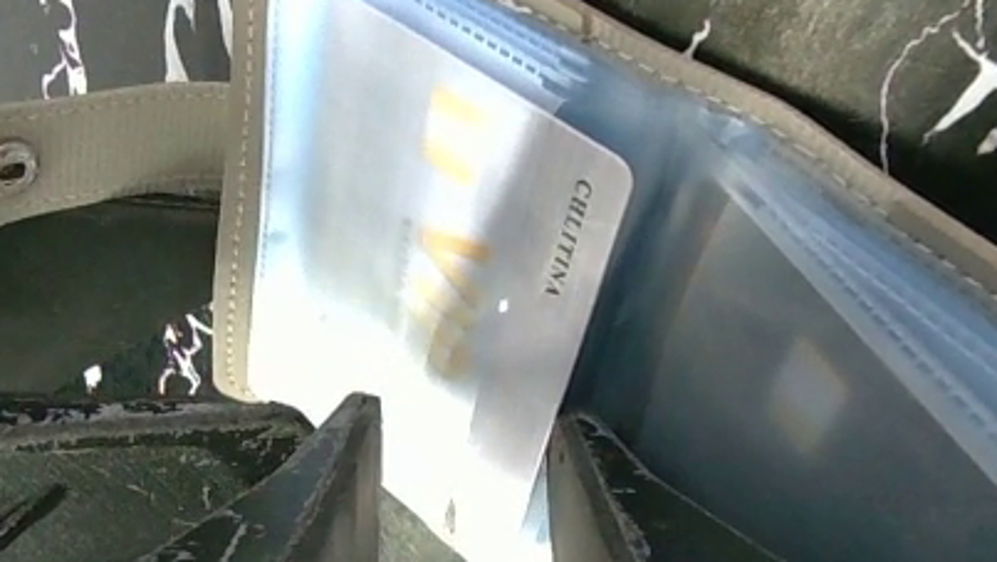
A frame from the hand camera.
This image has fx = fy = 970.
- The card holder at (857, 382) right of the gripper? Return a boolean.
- True
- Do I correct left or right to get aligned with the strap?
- Left
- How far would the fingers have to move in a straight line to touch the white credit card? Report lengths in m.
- ~0.032 meters
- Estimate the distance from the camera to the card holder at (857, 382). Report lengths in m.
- ~0.098 meters
